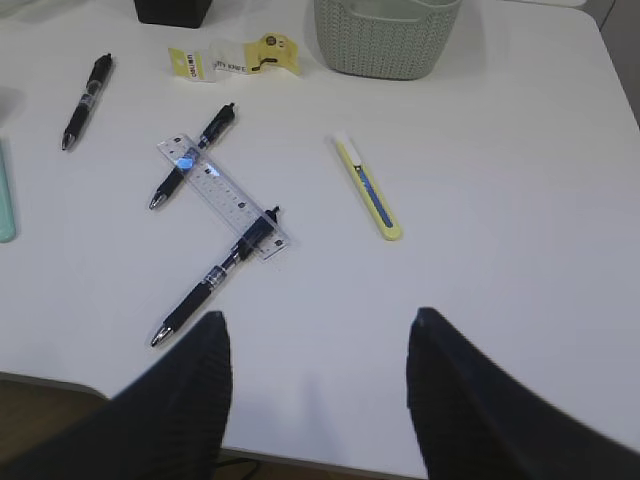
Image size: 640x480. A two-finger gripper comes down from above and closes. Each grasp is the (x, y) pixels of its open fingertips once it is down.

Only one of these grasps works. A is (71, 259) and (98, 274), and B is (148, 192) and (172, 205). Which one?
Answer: B

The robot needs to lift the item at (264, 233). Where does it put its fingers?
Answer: [[187, 207], [265, 197]]

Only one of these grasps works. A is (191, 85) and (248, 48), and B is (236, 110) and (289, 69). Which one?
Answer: A

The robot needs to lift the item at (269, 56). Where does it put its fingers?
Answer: [[208, 41], [268, 73]]

